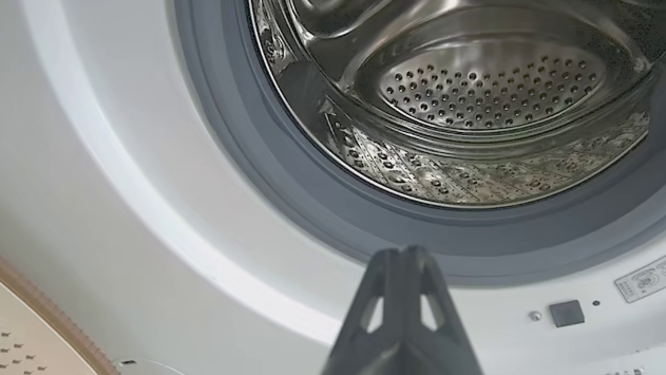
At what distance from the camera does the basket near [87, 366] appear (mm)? ~419 millimeters
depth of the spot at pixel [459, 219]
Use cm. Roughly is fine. ~41 centimeters
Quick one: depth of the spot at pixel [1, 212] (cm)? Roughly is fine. ~44 centimeters
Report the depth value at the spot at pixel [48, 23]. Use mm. ~344 millimeters
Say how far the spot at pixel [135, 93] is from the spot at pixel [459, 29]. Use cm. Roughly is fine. ~44 centimeters
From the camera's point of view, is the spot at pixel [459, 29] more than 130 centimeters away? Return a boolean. false
